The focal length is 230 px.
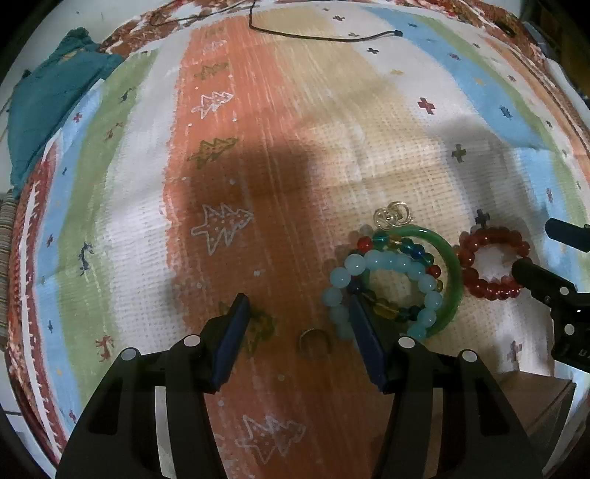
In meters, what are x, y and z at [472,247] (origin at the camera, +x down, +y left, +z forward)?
(0.003, -0.122, 0.126)

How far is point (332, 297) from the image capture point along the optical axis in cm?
12.0

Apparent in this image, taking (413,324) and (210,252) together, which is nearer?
(413,324)

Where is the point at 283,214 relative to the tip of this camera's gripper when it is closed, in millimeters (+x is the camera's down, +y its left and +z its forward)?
(-53, 9, 10)

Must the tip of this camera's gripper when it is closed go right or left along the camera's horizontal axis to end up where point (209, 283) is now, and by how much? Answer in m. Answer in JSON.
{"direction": "left", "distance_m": 0.054}

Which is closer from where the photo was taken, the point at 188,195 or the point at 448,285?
the point at 448,285

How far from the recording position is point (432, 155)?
14.2 cm

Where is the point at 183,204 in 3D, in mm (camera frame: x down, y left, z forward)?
(-27, 80, 142)

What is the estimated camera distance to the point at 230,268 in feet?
0.430

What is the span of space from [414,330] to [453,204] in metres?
0.094

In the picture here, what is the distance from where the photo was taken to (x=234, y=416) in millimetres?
101

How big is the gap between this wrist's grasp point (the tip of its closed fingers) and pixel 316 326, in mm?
18

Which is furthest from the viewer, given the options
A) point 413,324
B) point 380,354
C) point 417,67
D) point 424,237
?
point 417,67

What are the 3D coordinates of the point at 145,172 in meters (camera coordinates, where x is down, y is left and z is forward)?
(-0.059, 0.128, 0.152)

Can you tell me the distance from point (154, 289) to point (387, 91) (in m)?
0.248

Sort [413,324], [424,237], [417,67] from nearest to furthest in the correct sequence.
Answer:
[413,324]
[424,237]
[417,67]

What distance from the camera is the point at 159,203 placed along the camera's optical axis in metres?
0.143

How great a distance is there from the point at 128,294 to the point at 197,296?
0.206ft

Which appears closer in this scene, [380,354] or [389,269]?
[380,354]

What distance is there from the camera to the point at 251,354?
0.378 ft

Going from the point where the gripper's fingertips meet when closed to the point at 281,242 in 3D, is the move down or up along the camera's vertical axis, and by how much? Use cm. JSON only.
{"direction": "up", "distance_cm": 3.5}

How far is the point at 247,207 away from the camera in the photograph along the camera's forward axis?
14.2 centimetres

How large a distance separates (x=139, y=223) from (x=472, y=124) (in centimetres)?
30.4

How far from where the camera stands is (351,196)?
0.140 metres

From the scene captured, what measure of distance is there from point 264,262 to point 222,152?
0.089 m

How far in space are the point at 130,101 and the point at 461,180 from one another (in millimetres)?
375

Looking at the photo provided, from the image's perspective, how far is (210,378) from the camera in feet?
0.204
